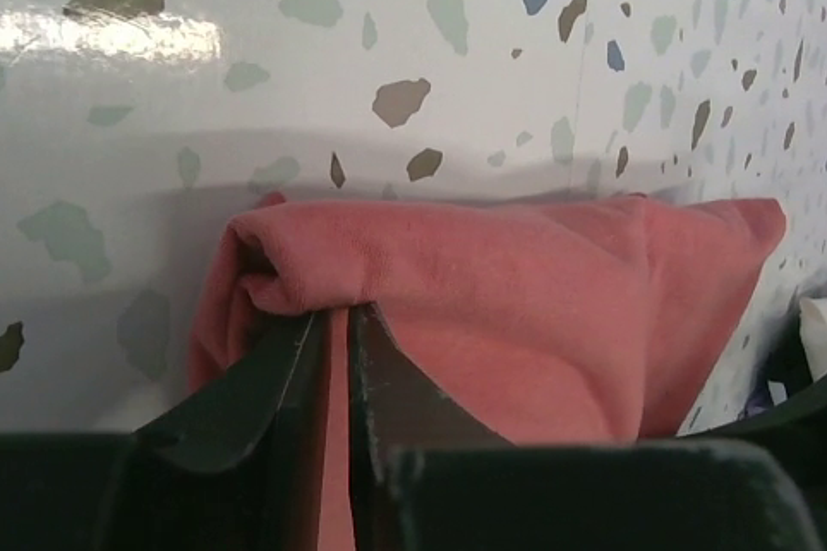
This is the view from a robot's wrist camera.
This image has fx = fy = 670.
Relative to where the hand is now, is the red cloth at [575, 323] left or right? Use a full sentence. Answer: Aligning the TCP with the red cloth at [575, 323] requires a shift to the right.
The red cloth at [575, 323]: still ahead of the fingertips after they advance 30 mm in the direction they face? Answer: no
